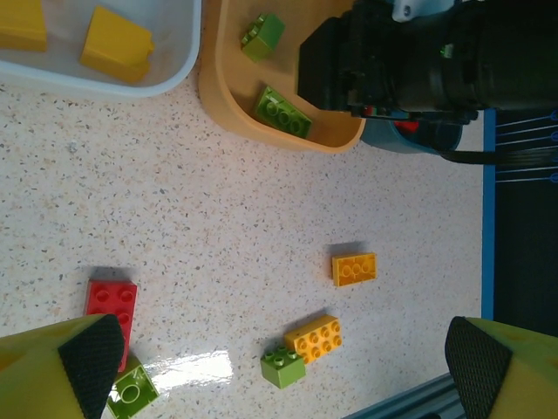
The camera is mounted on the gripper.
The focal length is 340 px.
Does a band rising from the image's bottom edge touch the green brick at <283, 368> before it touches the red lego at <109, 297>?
yes
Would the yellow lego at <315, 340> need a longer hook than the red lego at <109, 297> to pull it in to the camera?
yes
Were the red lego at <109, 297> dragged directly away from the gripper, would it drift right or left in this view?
left
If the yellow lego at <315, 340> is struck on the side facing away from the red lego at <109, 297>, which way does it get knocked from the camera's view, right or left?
left
